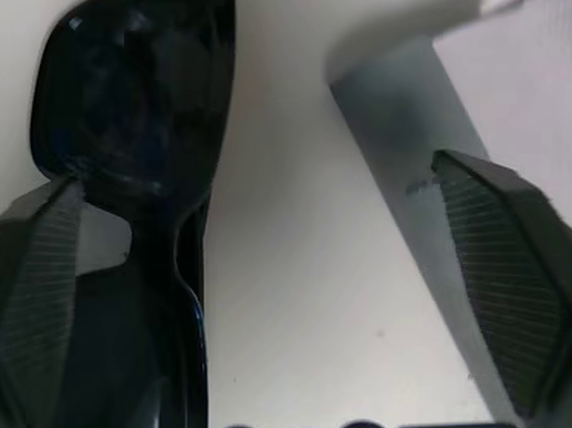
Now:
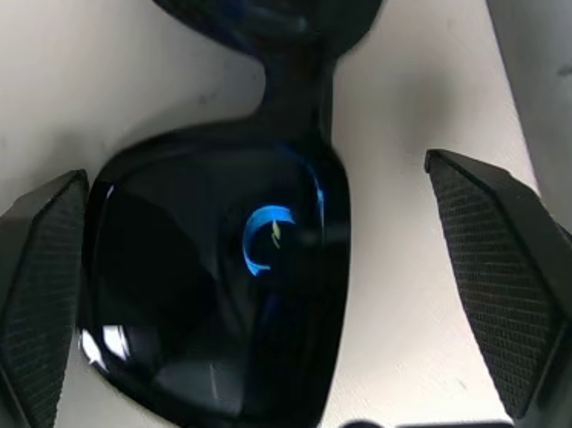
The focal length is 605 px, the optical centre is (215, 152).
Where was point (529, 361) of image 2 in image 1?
on the gripper
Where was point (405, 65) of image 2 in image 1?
[292, 196]
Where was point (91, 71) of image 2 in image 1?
hidden
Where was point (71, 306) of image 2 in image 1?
on the gripper
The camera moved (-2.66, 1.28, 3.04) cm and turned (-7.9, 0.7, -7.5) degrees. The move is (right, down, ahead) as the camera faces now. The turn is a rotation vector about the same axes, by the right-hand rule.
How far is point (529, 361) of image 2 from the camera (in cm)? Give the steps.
In image 1: it moves with the camera, so can't triangulate
Estimated depth ≈ 8.5 cm
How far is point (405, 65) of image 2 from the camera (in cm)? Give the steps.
In image 1: (292, 196)
Lens distortion: small
Without the rotation = (292, 196) rotated by (7.9, -0.7, 7.5) degrees = (283, 122)
Disparity in x = 283 − 405 = -122 px
Pixels from centre = 283 − 215 = 68 px
Depth = (focal length × move right − pixels from centre × move ahead) ÷ disparity = (605 × (-2.66) − 68 × 3.04) ÷ (-122) = (-1609.3 − 206.72) ÷ (-122) = -1816.02 ÷ (-122) = 14.9 cm
